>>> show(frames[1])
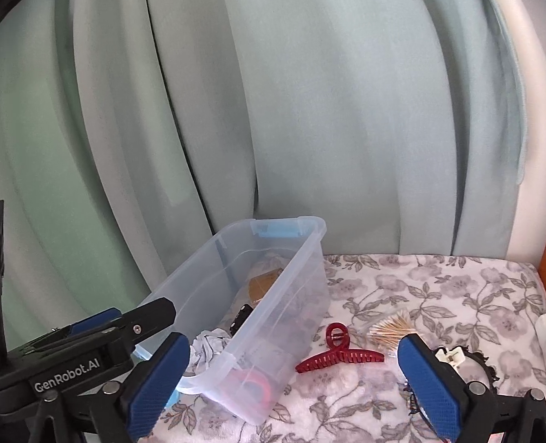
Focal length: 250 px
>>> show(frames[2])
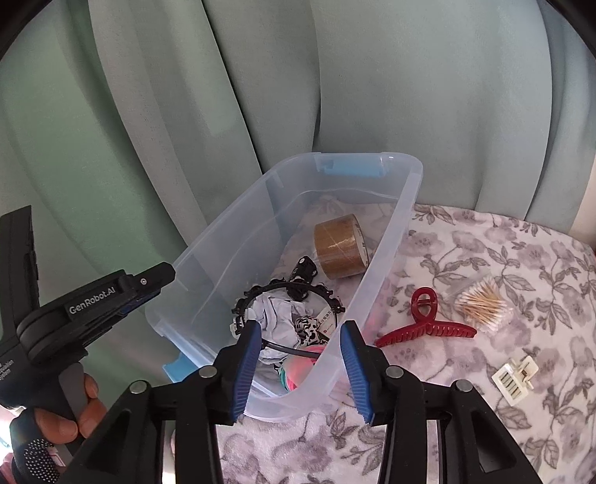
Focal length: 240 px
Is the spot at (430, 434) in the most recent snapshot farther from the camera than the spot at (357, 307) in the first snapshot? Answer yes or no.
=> No.
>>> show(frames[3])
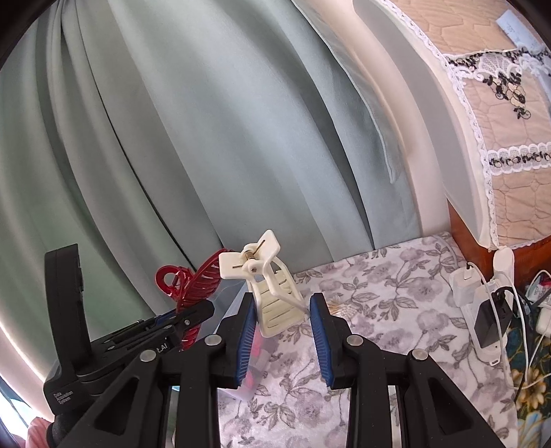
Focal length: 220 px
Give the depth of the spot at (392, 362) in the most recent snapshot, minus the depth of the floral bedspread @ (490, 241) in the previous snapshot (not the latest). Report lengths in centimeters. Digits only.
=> -24.8
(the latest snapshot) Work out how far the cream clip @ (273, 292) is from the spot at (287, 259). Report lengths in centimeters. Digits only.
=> 48.2
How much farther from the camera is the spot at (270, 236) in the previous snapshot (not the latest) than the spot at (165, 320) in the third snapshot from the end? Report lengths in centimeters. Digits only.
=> 21.1
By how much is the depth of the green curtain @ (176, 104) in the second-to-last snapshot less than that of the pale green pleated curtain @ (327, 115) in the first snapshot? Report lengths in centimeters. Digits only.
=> 10.4
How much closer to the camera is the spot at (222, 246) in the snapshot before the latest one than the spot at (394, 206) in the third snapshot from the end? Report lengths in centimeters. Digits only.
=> 13.2
